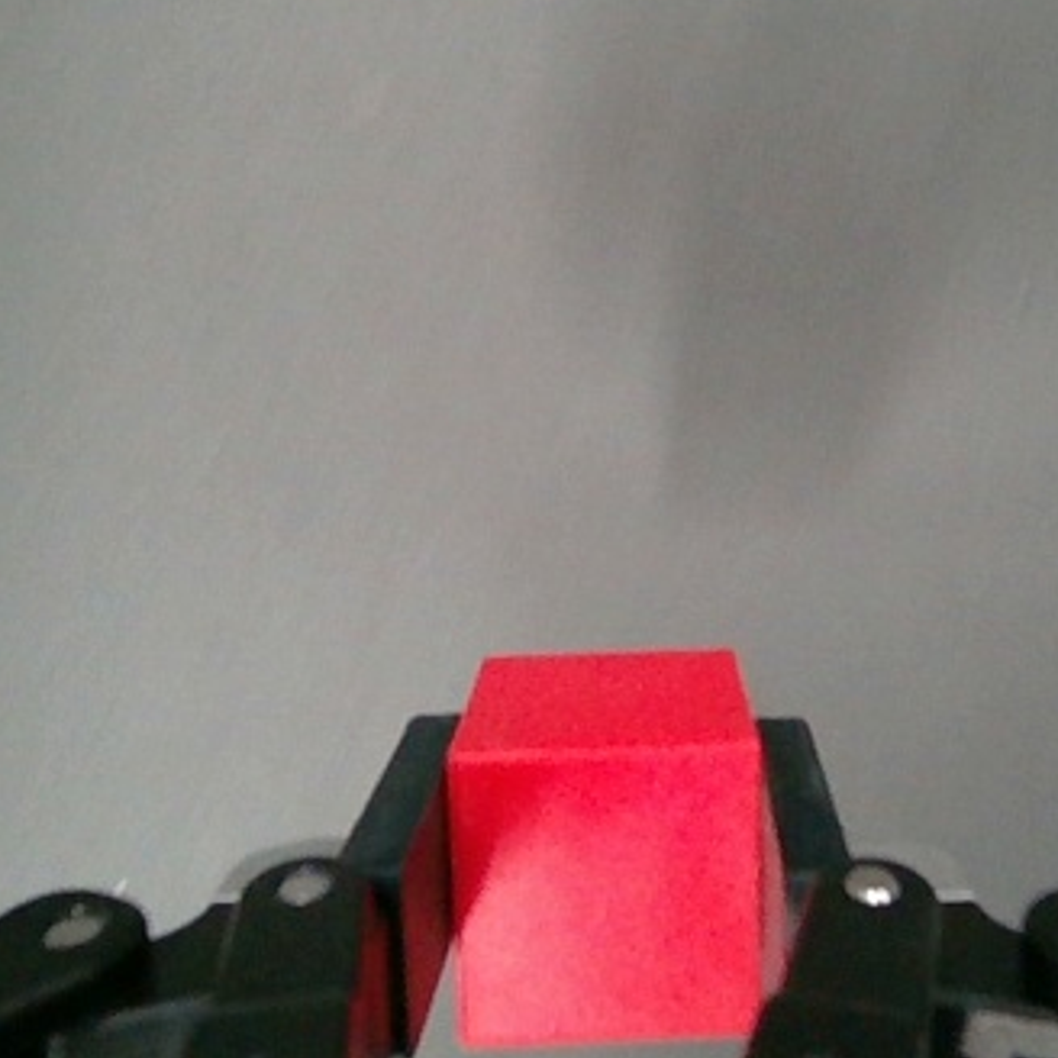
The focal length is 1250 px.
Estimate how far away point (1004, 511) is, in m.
0.253
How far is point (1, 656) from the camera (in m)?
0.243
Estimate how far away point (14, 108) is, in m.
0.235
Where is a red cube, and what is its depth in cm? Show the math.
Pixel: (601, 846)
Opposite edges: (605, 651), (624, 1044)
Size in pixels = sqrt((624 - 605)**2 + (1044 - 651)**2) = 393 px
Physical size ~ 4.7 cm
Distance from the camera = focal length * physical size / size in pixels = 1250 * 4.7 / 393 = 14.9 cm
